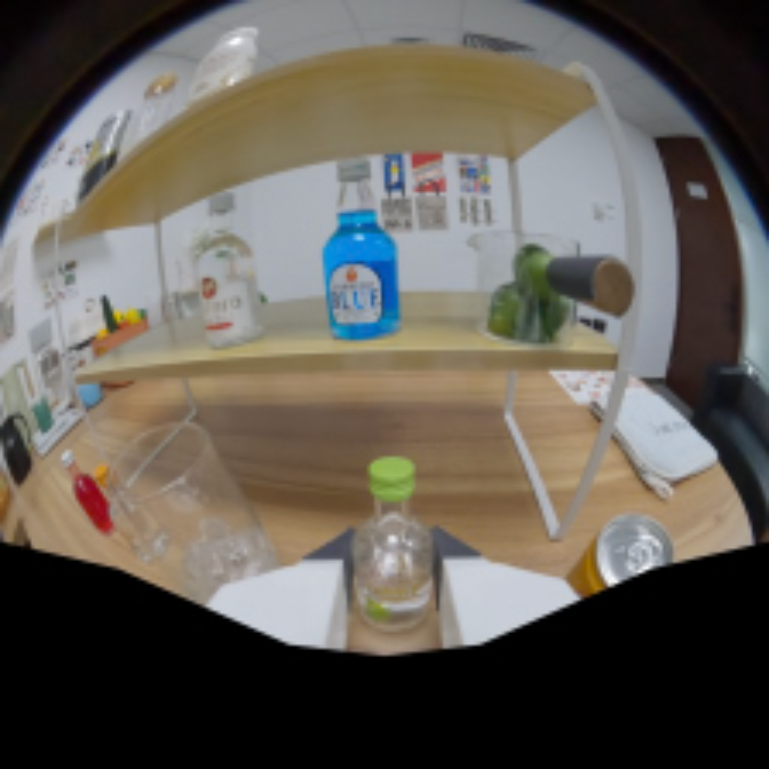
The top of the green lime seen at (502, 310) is 7 inches above the table.
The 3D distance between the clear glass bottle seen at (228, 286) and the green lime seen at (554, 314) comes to 7 inches.
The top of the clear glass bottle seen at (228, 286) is 10 inches above the table.
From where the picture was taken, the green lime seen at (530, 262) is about 5 inches away.
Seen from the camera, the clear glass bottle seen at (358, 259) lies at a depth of 5 inches.
